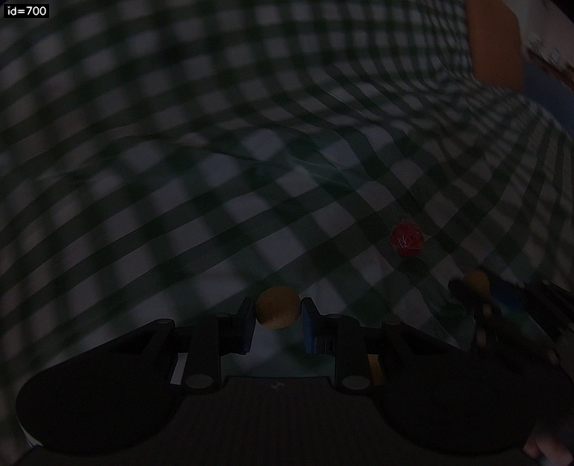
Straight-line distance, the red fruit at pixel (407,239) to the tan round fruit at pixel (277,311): 142 mm.
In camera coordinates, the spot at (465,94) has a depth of 433 mm.
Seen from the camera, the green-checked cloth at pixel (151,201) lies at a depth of 259 mm.
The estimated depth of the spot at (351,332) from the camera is 89 mm.
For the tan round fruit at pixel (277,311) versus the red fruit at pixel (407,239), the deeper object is the red fruit.
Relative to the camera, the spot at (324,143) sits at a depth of 270 mm.
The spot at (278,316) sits 137 mm from the camera.
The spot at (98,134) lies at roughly 246 mm from the camera.
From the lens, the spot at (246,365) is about 173 mm away.
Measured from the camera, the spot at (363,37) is 368 mm away.
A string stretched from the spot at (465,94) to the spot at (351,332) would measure 641 mm.
